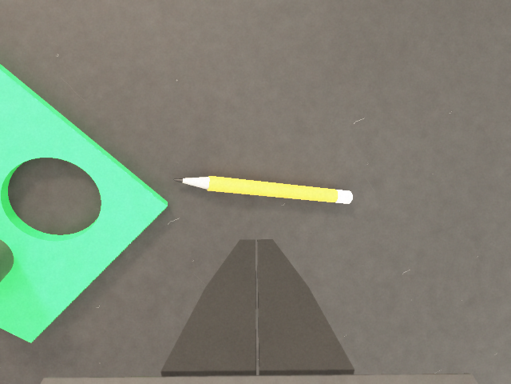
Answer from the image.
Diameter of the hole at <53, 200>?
0.05 m.
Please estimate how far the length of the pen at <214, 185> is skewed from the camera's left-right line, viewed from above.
10°.
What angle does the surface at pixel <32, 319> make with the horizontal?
0°.
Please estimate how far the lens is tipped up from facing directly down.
23°.
